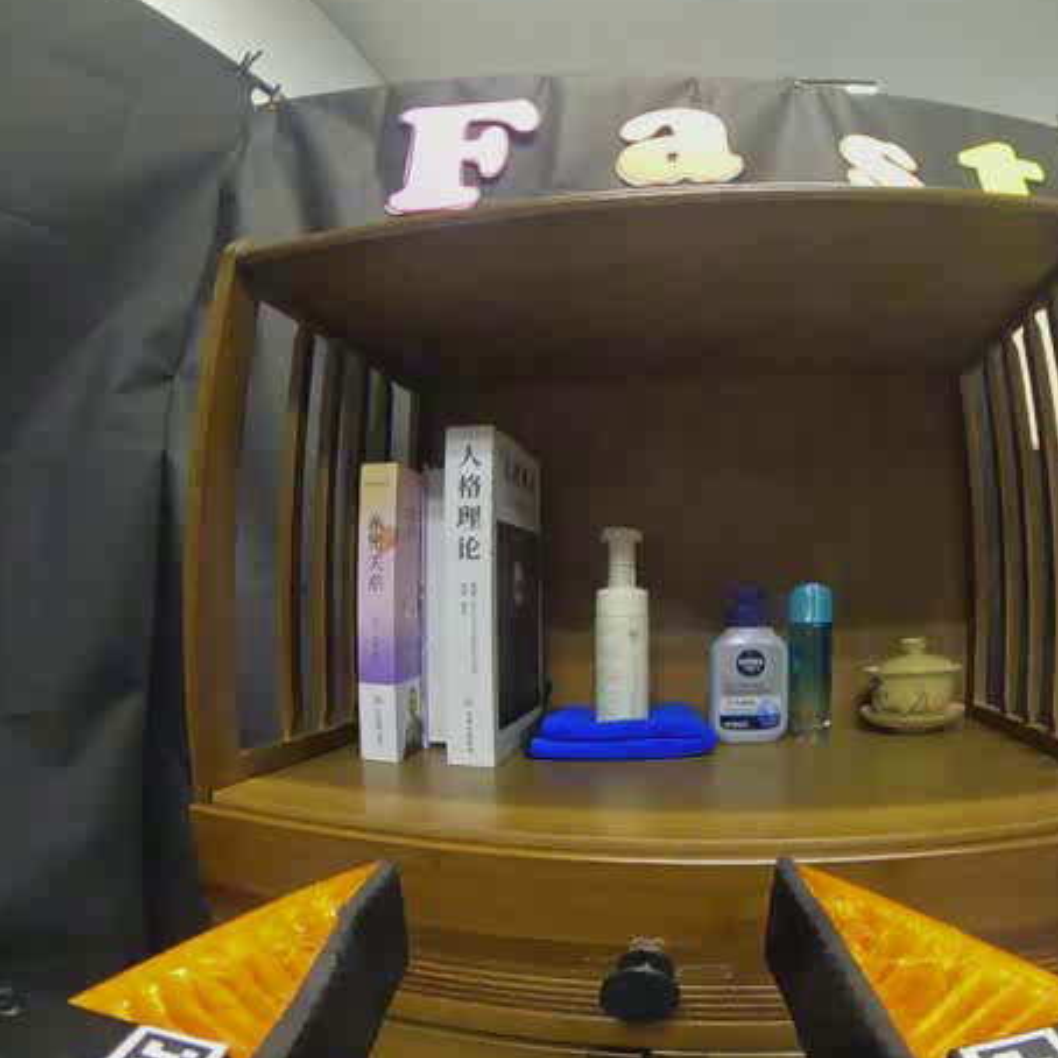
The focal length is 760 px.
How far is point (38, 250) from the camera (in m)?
0.74
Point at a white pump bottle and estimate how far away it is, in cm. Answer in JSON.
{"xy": [625, 604], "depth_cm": 59.7}
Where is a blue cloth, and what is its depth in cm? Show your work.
Location: (574, 737)
Opposite edges: (531, 737), (708, 728)
Span in the image = sqrt((708 - 531)**2 + (737 - 728)**2) = 177 px
Actual span ~ 12.6 cm
Depth = focal length * actual span / span in the image = 760 * 12.6 / 177 = 54.1 cm
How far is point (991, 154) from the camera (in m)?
1.30
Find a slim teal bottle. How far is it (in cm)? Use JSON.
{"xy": [812, 609], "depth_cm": 57.7}
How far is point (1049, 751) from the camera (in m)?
0.45
